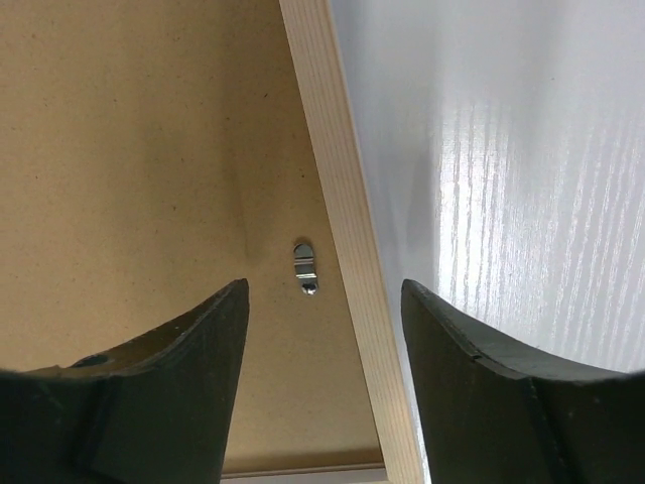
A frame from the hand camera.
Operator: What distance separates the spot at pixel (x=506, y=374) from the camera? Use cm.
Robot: Around 6.5 centimetres.
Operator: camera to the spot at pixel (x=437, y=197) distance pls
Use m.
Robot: Around 0.167 metres.
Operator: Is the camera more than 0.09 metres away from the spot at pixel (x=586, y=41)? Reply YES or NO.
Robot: YES.
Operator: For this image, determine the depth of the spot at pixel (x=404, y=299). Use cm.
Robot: Around 14.0 centimetres.
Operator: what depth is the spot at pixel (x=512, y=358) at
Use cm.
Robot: Around 7.7 centimetres.
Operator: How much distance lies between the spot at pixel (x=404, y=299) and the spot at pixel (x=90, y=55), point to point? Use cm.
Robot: Around 15.6 centimetres.
